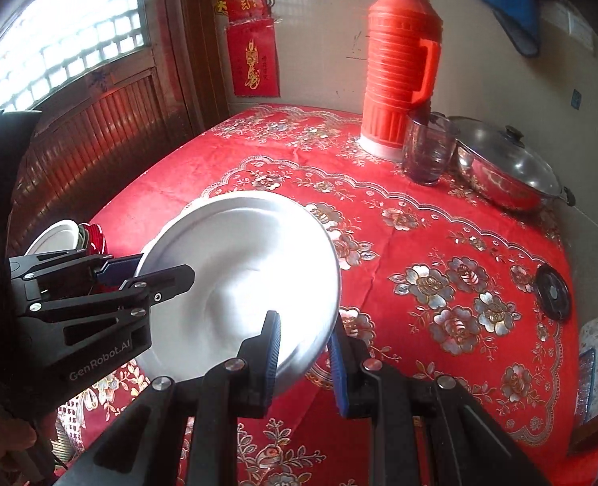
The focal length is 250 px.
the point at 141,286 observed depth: 11 cm
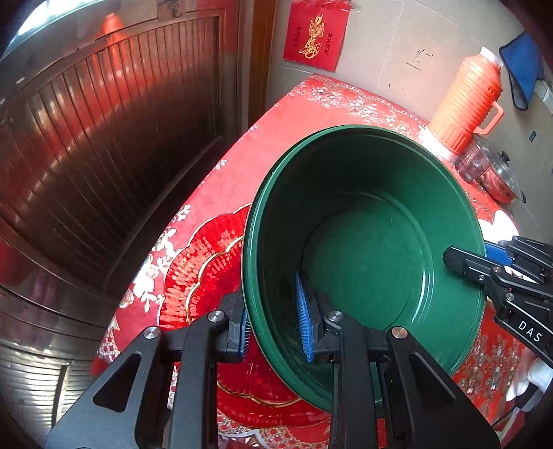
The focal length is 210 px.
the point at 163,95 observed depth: 35 cm
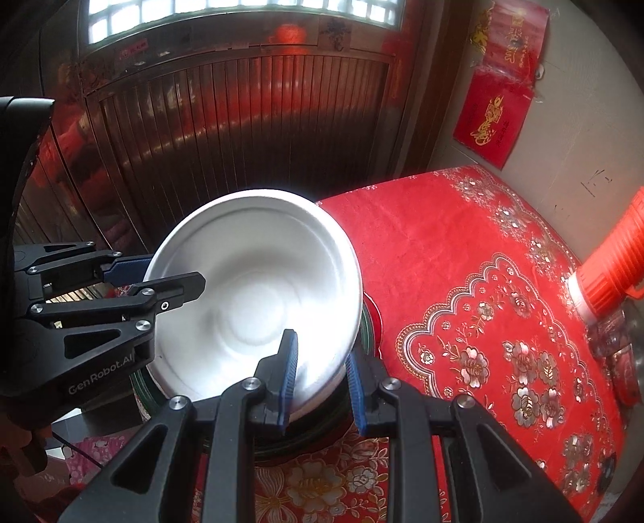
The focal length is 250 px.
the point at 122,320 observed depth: 8 cm
